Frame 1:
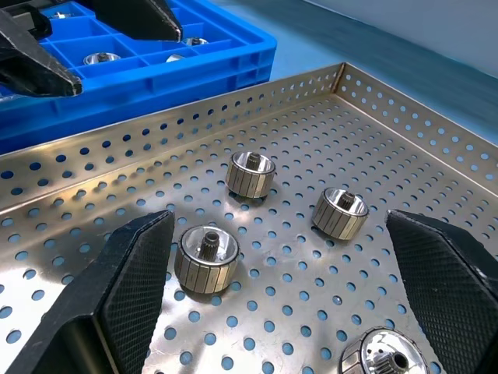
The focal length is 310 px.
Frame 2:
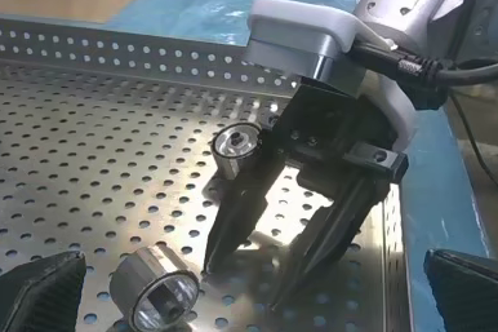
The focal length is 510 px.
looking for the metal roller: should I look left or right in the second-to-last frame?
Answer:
right
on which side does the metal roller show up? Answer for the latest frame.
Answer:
left
